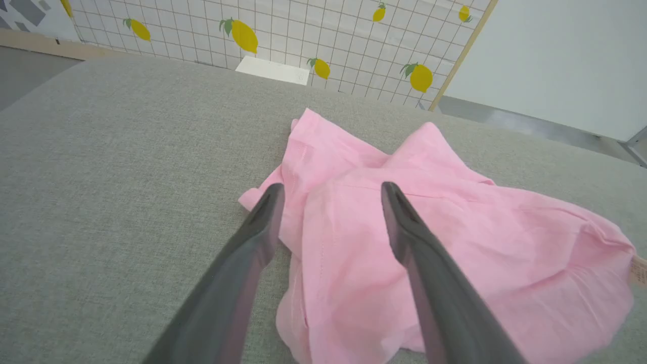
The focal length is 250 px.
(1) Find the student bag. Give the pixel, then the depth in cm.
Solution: I can't find the student bag in this picture.
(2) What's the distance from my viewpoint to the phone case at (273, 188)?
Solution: This image doesn't seem to have a phone case in it.
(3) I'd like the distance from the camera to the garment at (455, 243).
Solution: About 16.1 cm
